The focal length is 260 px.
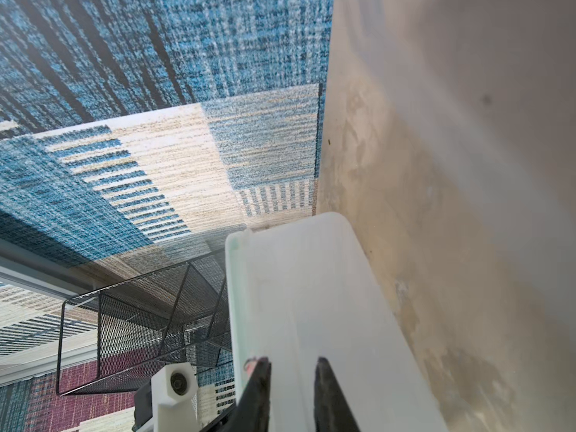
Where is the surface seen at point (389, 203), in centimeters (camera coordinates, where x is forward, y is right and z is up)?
(13.8, 5.4, 0.6)

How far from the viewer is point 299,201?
401 mm

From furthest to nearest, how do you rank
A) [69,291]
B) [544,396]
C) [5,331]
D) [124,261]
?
[5,331] > [124,261] > [69,291] > [544,396]

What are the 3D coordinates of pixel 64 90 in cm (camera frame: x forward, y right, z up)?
(20.8, -17.4, 9.1)

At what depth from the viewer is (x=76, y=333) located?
0.626m

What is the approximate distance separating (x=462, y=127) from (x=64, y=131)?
299 millimetres

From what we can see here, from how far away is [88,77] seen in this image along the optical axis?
8.03 inches

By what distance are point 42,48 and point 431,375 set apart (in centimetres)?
30.8

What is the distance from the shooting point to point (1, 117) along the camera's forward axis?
0.213 metres

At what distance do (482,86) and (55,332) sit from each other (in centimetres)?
81.0

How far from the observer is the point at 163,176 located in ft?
1.010

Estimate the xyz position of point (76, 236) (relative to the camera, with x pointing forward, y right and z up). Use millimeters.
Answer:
(354, -282, -26)

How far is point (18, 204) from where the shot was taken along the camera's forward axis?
28.7 cm

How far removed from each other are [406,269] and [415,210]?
1.36 inches

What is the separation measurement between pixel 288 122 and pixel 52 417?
95.0 centimetres

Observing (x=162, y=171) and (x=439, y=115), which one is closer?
(x=439, y=115)

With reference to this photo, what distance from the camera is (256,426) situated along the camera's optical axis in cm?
6.9

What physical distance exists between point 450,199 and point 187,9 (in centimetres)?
20.0

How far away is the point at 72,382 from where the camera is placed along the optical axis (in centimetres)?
72.6

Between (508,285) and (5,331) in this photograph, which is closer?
(508,285)

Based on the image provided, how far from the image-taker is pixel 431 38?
0.084 meters

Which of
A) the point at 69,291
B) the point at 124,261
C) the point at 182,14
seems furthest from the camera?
the point at 124,261

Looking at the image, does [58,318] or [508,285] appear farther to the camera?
[58,318]
